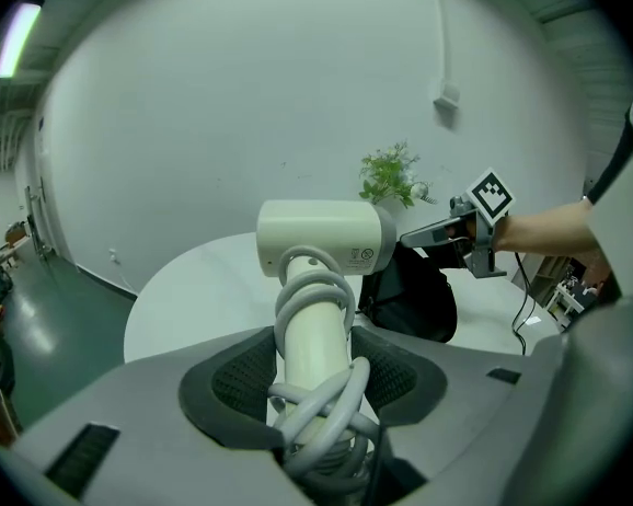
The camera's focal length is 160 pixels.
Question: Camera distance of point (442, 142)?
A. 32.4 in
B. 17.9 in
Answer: B

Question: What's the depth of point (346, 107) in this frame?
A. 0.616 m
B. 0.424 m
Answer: B

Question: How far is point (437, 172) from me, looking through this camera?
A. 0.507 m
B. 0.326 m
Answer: A

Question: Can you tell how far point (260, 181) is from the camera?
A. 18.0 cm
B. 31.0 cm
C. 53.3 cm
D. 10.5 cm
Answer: C

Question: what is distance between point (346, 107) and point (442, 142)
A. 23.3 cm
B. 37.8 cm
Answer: B

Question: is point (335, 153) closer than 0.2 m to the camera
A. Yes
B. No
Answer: B

